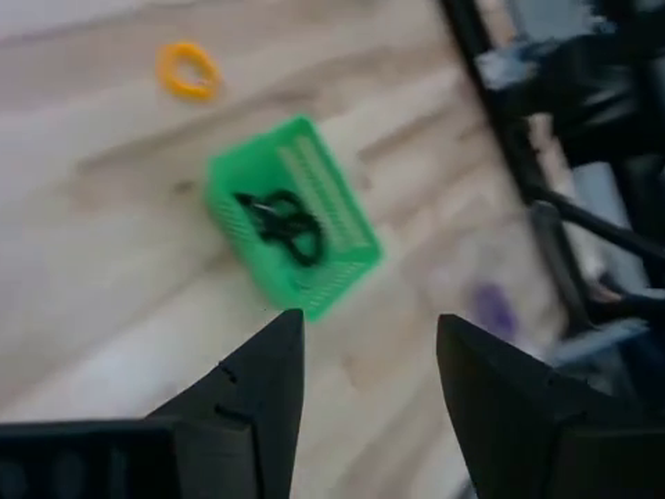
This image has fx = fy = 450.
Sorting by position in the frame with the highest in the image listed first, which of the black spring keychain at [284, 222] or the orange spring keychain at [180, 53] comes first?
the orange spring keychain
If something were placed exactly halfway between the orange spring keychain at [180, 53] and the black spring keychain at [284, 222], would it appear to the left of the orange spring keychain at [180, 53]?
no
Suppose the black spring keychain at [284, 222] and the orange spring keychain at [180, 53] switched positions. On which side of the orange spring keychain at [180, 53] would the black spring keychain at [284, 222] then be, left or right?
left
